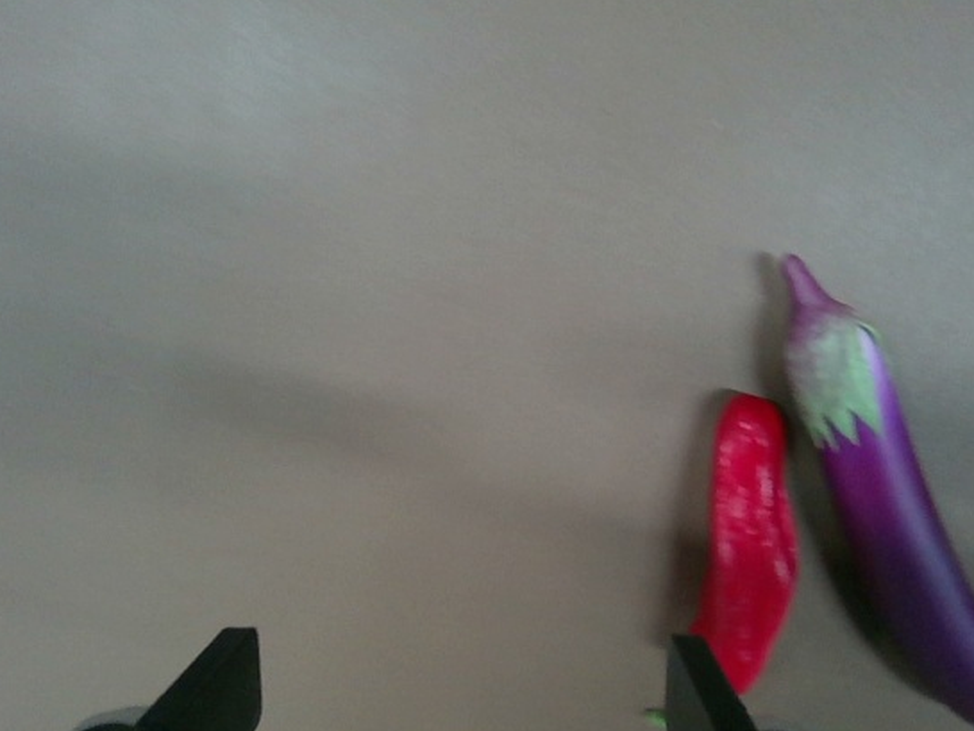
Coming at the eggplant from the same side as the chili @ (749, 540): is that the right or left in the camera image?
left
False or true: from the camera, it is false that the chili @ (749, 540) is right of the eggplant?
true
